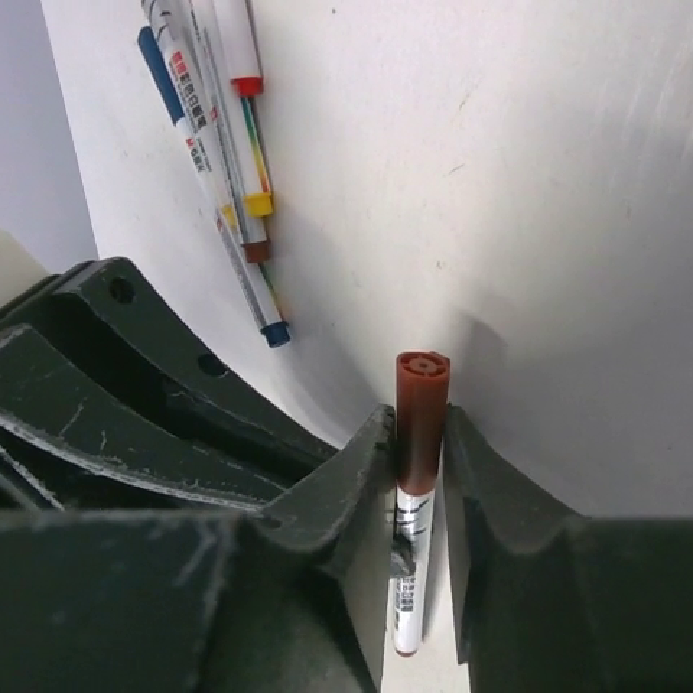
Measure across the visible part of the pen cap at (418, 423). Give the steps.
Actual size ≈ 1.1 cm
Edges: (396, 423), (442, 423)
Apparent size = 442 − 396 = 46 px
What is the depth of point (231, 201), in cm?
20.6
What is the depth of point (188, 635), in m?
0.03
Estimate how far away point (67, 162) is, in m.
0.54
